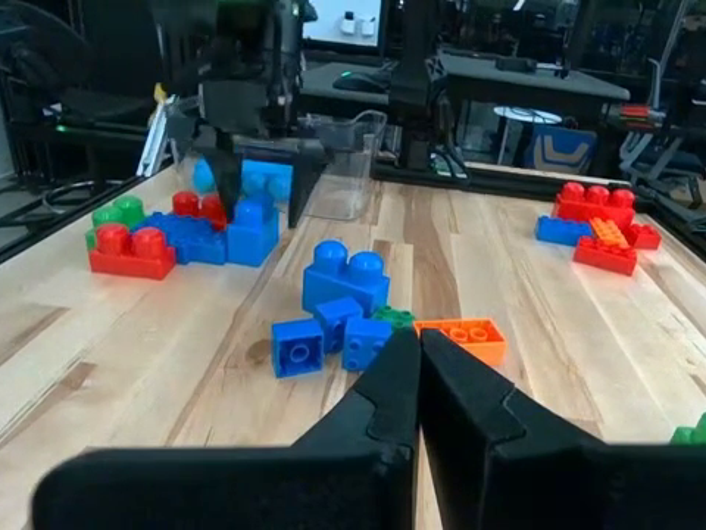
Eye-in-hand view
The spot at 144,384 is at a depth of 311 mm.
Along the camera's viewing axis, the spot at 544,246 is 565 mm out.
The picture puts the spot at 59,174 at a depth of 2670 mm.
